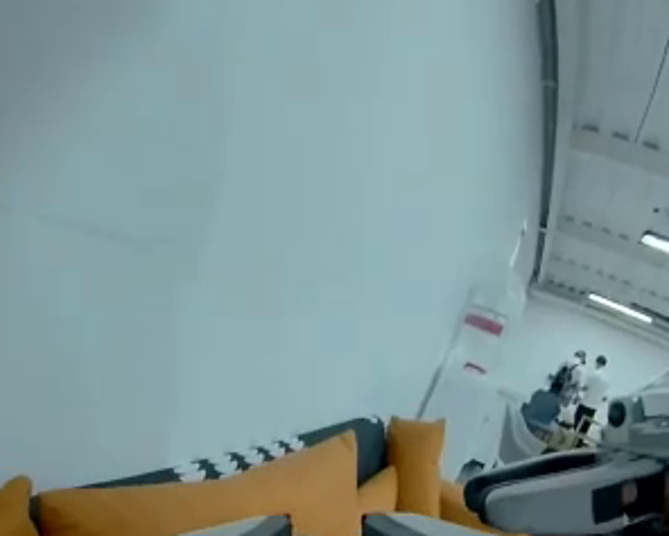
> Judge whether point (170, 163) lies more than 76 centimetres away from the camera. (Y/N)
N
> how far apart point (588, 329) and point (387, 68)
587 centimetres
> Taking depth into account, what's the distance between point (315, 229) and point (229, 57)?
28 centimetres
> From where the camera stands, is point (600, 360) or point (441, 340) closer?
point (441, 340)
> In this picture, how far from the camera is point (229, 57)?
37 centimetres
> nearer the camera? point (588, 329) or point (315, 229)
point (315, 229)
